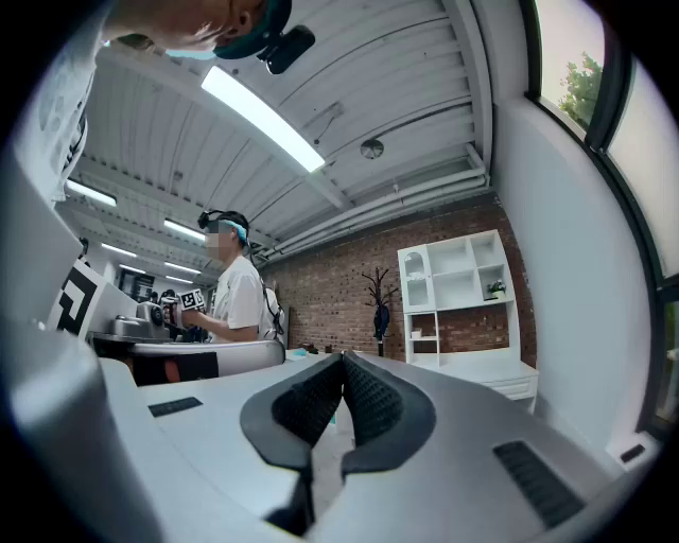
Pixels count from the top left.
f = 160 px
**Depth order question: does the spot at pixel x=326, y=263 come after the spot at pixel x=392, y=350 going away from the camera?**
Yes.

**Estimate depth: the spot at pixel x=401, y=155. (Unit: cm) Roughly is fine. Number only.**
155

**Tell me if the spot at pixel x=354, y=167 is nearer to the camera than 100 centimeters.**
No.

